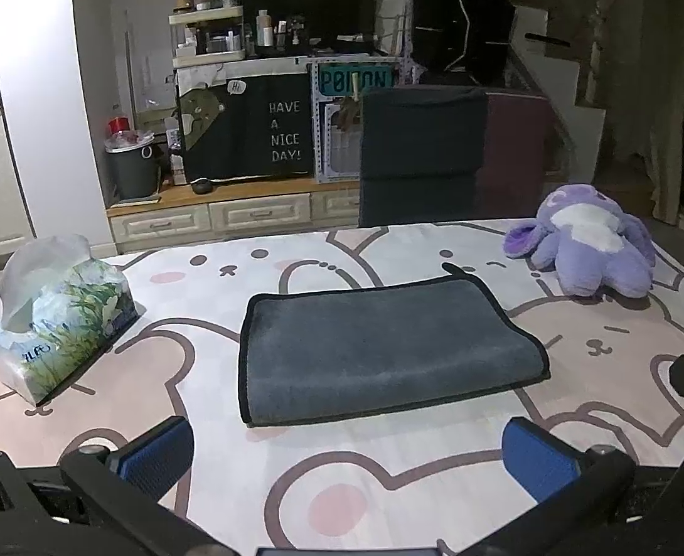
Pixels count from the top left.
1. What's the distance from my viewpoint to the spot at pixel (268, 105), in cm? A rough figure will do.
About 201 centimeters from the camera.
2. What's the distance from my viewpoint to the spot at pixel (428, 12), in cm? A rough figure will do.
About 176 centimeters from the camera.
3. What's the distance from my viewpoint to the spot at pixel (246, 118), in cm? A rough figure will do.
About 203 centimeters from the camera.
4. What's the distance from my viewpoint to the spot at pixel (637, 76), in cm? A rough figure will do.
About 238 centimeters from the camera.
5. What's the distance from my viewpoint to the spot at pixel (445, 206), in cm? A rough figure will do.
About 140 centimeters from the camera.
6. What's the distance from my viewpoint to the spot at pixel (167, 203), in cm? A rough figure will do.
About 208 centimeters from the camera.
